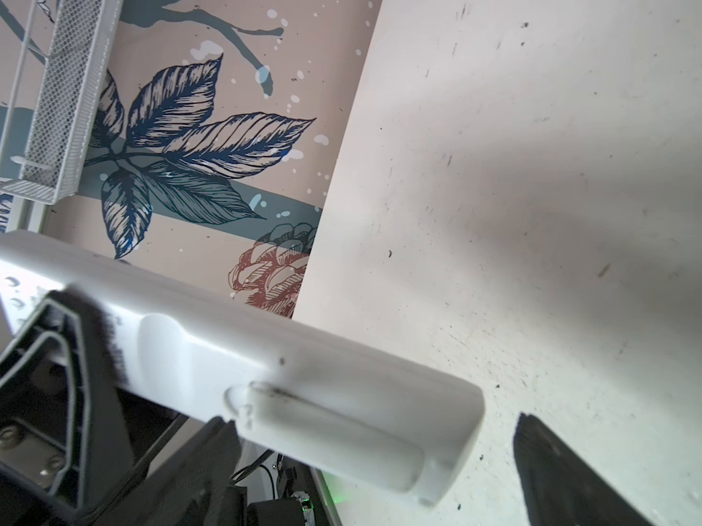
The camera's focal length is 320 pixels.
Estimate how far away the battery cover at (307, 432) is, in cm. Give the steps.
Physical span ≈ 6.9 cm
Edges: (224, 399), (419, 476)
Apparent span = sqrt((419 - 224)^2 + (476 - 399)^2) = 210 px
Distance = focal length * physical span / apparent span = 320 * 6.9 / 210 = 10.5 cm
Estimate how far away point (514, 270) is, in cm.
21.1
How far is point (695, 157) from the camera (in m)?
0.146
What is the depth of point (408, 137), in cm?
35.7
